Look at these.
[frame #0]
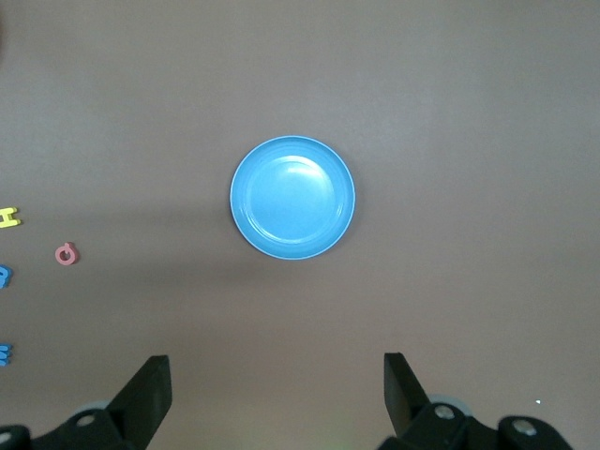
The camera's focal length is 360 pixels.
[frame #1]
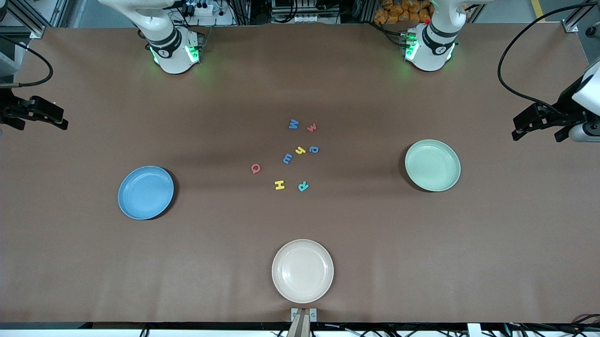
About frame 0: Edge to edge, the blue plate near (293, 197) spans 20.1 cm.
